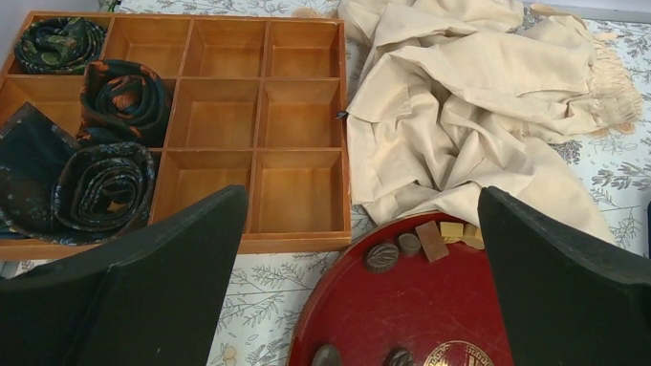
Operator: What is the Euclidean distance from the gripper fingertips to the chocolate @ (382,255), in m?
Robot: My estimate: 0.252 meters.
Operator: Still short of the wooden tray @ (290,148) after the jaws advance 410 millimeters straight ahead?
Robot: No
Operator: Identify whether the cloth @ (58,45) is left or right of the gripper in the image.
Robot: Left, as far as I can tell.
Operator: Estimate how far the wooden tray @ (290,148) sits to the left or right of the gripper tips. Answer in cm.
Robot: Maybe 7.4 centimeters left.
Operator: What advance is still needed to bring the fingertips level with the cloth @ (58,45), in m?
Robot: About 0.241 meters.
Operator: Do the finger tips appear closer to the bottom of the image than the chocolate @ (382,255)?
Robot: No.
